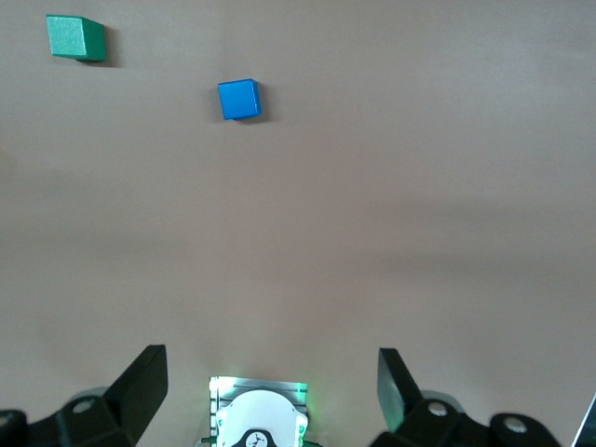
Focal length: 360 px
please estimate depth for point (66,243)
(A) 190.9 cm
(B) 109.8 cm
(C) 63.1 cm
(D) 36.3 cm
(C) 63.1 cm
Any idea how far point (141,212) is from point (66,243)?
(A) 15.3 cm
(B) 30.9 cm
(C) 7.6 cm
(A) 15.3 cm
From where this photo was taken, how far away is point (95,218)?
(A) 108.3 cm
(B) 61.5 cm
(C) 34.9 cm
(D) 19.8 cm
(B) 61.5 cm
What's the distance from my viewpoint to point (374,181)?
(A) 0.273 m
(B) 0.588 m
(B) 0.588 m
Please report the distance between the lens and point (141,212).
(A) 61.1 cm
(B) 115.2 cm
(A) 61.1 cm
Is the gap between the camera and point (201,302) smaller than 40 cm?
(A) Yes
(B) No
(B) No
